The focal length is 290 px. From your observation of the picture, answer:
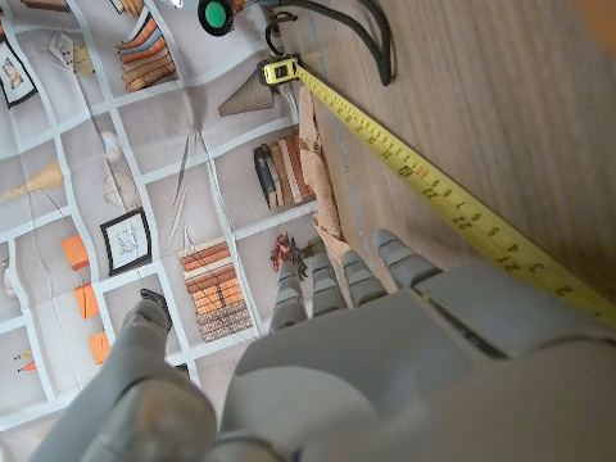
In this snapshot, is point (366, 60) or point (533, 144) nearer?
point (533, 144)

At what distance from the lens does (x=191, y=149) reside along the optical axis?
1.934 ft

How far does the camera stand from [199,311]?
1.886 feet

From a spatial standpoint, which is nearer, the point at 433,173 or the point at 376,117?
the point at 433,173

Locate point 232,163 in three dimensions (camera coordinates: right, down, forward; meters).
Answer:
(-0.159, -0.129, 0.587)

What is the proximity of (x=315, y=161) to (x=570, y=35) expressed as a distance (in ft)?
1.228

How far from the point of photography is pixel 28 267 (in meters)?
0.548

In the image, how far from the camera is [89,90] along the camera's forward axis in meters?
0.549

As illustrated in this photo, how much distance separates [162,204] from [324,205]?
1.192 feet

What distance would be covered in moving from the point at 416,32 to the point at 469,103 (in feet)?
0.167

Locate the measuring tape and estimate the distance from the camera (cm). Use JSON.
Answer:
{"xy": [440, 193], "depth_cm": 15.0}

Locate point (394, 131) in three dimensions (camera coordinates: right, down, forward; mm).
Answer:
(56, -60, 197)

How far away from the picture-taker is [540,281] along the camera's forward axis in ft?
0.339

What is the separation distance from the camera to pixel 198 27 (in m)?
0.588

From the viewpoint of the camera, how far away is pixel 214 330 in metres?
0.576

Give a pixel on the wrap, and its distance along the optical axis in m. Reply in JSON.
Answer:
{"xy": [324, 204], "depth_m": 0.435}

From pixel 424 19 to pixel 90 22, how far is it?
2.492ft

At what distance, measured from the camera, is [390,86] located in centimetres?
19.0

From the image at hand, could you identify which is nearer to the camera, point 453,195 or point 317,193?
point 453,195
